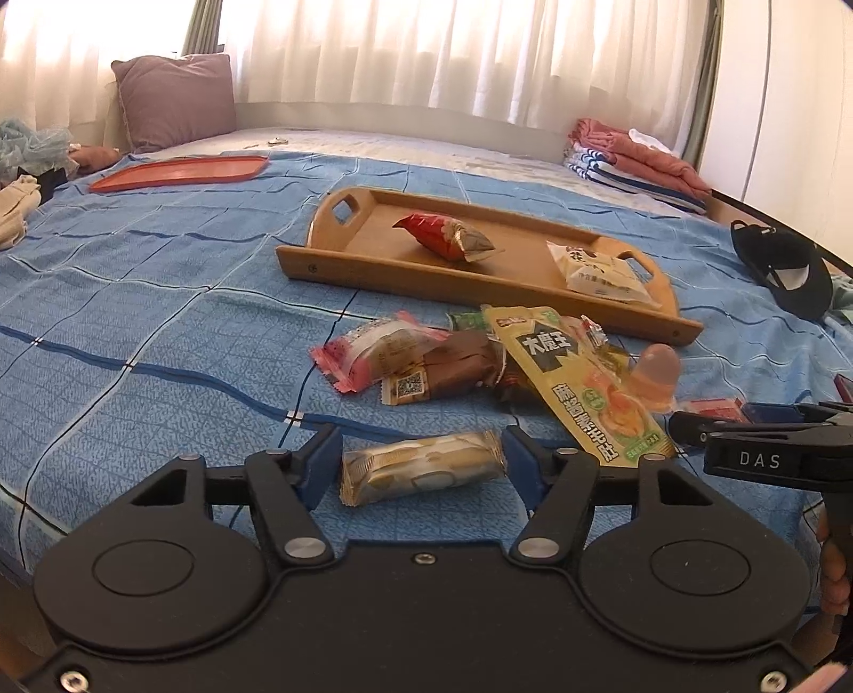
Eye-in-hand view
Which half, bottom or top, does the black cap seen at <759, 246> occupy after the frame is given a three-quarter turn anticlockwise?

Bottom.

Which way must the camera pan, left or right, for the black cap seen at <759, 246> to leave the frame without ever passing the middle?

Left.

